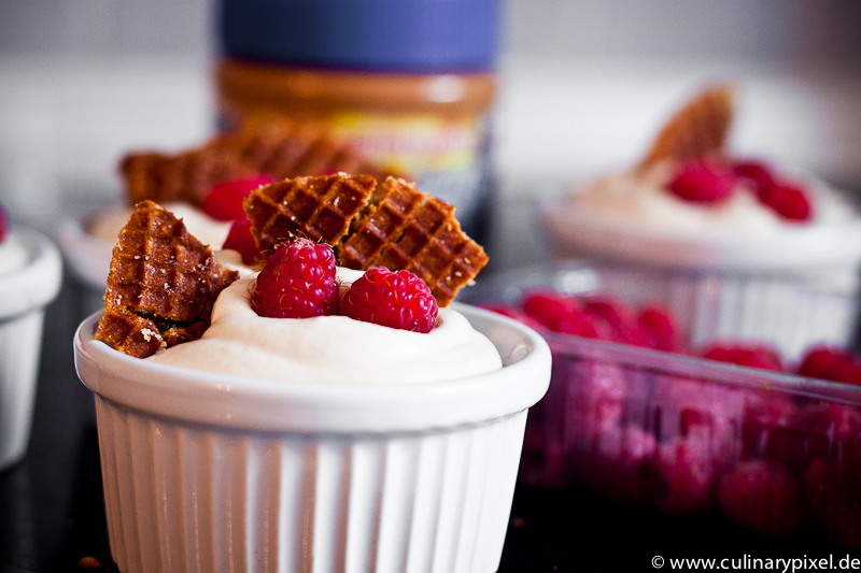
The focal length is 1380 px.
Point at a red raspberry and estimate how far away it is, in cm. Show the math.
Location: (391, 300)
Opposite edges: (347, 291), (437, 310)
Size in pixels = sqrt((437 - 347)^2 + (310 - 291)^2) = 92 px
Actual size ≈ 1.8 cm
Depth = focal length * actual size / size in pixels = 1380 * 1.8 / 92 = 27.0 cm
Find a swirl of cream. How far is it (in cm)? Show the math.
Location: (330, 346)
Opposite edges: (146, 359), (498, 356)
Size in pixels = sqrt((498 - 146)^2 + (359 - 356)^2) = 352 px
Actual size ≈ 6.7 cm
Depth = focal length * actual size / size in pixels = 1380 * 6.7 / 352 = 26.3 cm
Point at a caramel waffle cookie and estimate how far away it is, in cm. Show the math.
Location: (240, 161)
Opposite edges: (124, 176), (391, 170)
Size in pixels = sqrt((391 - 124)^2 + (176 - 170)^2) = 267 px
Actual size ≈ 7.7 cm
Depth = focal length * actual size / size in pixels = 1380 * 7.7 / 267 = 39.8 cm
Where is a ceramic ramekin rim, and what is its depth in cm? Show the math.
Location: (323, 397)
Opposite edges: (84, 384), (546, 387)
Size in pixels = sqrt((546 - 84)^2 + (387 - 384)^2) = 462 px
Actual size ≈ 8.4 cm
Depth = focal length * actual size / size in pixels = 1380 * 8.4 / 462 = 25.1 cm
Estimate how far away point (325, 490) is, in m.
0.255
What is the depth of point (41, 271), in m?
0.325
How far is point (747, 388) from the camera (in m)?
0.317
